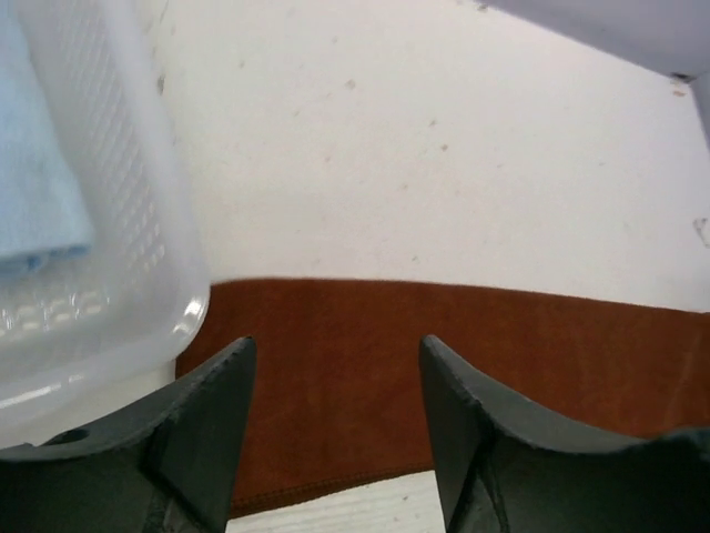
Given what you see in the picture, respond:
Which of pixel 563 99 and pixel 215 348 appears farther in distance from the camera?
pixel 563 99

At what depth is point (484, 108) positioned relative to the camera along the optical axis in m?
0.465

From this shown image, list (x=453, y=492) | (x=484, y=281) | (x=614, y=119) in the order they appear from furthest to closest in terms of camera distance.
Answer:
(x=614, y=119) → (x=484, y=281) → (x=453, y=492)

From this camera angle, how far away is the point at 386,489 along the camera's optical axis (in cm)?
31.3

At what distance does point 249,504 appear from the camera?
26.7 cm

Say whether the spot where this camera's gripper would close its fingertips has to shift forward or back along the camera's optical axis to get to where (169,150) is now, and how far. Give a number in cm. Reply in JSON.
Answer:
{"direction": "forward", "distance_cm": 5.6}

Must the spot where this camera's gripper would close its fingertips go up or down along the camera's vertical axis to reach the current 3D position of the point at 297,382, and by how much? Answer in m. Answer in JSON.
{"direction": "down", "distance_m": 0.052}

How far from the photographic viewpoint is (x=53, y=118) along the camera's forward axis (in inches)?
10.30

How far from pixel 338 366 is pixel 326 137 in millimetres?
191

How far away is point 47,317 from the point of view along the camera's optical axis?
249 mm

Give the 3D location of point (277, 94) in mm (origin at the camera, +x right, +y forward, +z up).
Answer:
(-70, 357, 145)

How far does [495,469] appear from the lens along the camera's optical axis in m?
0.070

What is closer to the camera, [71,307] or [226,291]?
[71,307]

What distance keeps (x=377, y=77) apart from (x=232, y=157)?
0.560 feet

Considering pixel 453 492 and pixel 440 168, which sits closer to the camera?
pixel 453 492

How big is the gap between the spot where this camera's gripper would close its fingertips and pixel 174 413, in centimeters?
7.1

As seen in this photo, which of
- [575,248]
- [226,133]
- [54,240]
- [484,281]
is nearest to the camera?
[54,240]

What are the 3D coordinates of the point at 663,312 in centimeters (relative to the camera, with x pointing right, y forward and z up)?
(35.8, 50.7, -5.0)

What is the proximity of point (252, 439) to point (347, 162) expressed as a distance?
0.229m

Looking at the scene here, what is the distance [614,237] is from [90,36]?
1.750 feet

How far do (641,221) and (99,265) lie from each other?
592mm

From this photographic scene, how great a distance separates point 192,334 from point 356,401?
0.504 ft

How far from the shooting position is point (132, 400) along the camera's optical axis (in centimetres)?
26.0

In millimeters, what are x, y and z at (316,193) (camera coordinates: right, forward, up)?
(-37, 350, 62)

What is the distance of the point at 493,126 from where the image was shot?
1.522 ft

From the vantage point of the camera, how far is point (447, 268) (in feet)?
1.277

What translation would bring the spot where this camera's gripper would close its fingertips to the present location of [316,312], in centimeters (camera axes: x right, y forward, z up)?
(-2.5, 16.9, -0.7)
